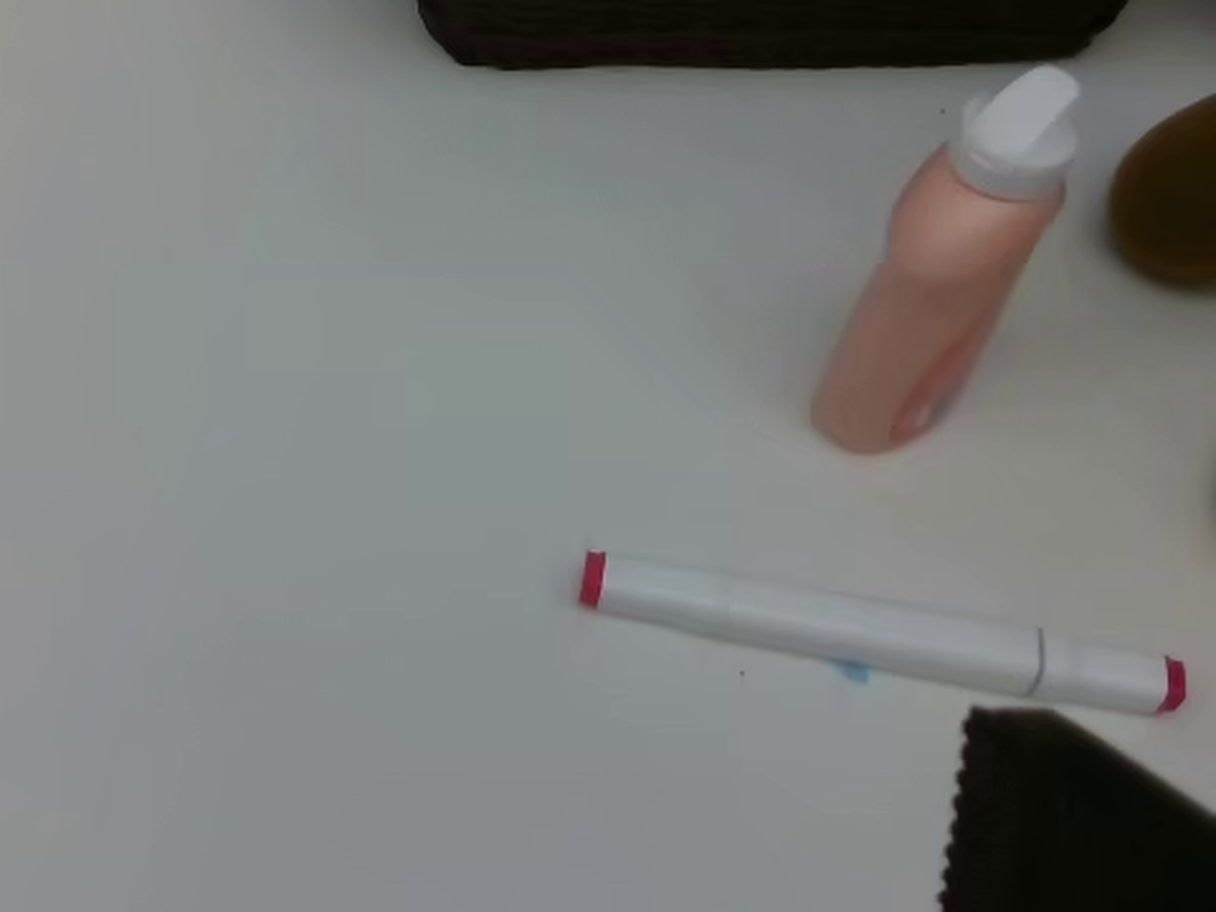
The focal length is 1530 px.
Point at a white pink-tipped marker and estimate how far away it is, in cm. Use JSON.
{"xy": [875, 637], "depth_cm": 41.6}
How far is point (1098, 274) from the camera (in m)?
0.51
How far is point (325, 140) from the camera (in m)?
0.54
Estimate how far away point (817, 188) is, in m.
0.53
